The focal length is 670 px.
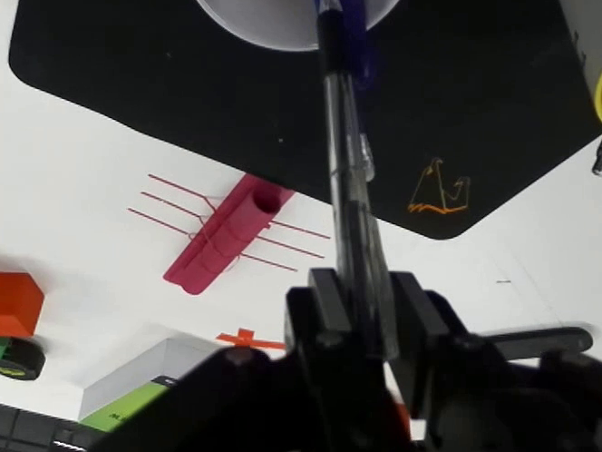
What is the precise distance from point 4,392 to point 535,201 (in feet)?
2.639

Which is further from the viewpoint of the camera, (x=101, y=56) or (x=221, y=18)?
(x=101, y=56)

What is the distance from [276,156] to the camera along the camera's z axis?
1.586 ft

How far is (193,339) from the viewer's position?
757mm

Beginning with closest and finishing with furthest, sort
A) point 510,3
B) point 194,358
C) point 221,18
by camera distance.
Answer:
point 221,18, point 510,3, point 194,358

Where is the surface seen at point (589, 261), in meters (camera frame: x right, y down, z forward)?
(0.243, 0.031, 0.576)

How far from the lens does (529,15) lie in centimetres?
37.8

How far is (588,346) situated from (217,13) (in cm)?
57.6

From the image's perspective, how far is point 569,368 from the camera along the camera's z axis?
0.405ft

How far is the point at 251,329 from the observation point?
72.3cm

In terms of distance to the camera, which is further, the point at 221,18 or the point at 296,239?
the point at 296,239

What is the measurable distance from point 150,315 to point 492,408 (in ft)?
2.111

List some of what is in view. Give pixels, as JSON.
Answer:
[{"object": "clear pen", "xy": [345, 145]}]

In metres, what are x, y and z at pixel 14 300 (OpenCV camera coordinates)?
(-0.289, 0.075, 0.639)

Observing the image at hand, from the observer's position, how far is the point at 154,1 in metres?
0.380

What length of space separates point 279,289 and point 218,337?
0.461 feet

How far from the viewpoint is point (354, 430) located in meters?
0.095

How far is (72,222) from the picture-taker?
57.6cm
